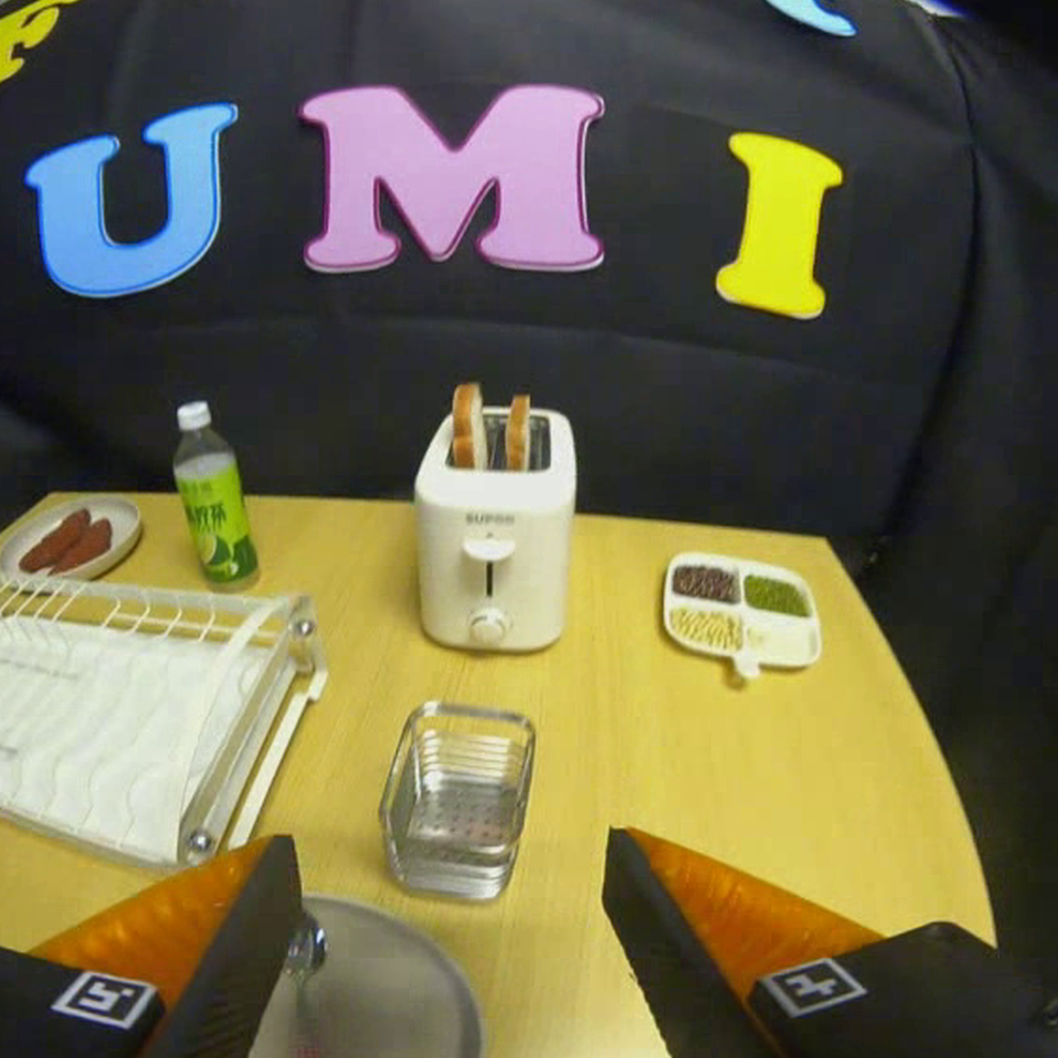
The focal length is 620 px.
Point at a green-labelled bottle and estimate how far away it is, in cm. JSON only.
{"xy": [208, 461], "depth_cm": 50.3}
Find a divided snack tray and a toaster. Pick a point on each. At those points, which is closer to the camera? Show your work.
Divided snack tray: at (736, 606), depth ≈ 53.1 cm
Toaster: at (493, 517), depth ≈ 42.9 cm
Compare the depths: 42.9 < 53.1
Answer: toaster
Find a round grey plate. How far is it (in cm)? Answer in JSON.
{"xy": [393, 1002], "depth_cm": 25.9}
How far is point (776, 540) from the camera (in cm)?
66.4
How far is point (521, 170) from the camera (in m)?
0.509
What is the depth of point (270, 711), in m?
0.429
